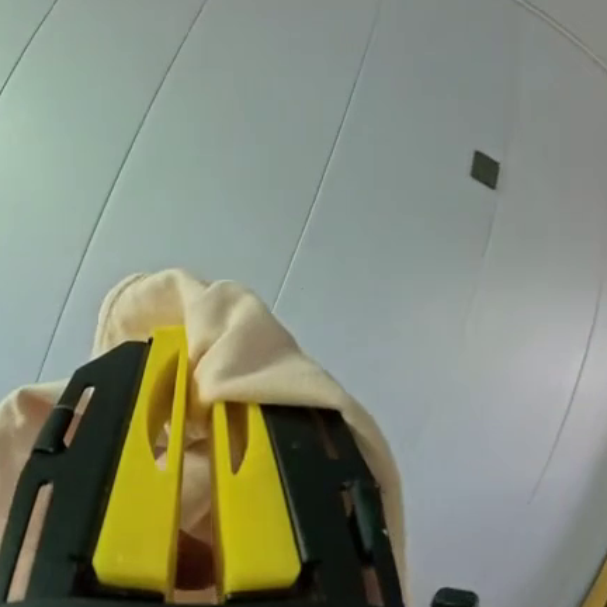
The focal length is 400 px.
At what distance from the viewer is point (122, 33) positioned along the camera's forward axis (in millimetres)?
1272

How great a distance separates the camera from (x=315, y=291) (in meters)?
1.355

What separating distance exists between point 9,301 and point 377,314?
1334 millimetres

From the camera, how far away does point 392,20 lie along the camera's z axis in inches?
57.49

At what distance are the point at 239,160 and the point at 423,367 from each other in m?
0.965

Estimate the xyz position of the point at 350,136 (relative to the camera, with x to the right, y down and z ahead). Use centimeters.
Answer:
(19.1, -59.7, 139.9)

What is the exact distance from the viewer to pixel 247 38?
4.427 feet

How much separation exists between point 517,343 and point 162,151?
1.501m

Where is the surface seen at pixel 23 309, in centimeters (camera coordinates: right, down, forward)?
(-99.5, 0.7, 117.9)

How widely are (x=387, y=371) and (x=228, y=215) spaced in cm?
76.4

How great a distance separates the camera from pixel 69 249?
1217mm

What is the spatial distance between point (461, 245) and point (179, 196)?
3.383ft

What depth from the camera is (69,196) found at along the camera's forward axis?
4.010ft

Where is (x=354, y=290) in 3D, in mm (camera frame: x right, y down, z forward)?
(177, -46, 1378)

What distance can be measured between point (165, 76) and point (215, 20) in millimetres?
329

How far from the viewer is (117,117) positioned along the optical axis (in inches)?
49.57

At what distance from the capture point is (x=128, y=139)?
126.4 centimetres

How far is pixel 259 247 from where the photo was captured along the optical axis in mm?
1328
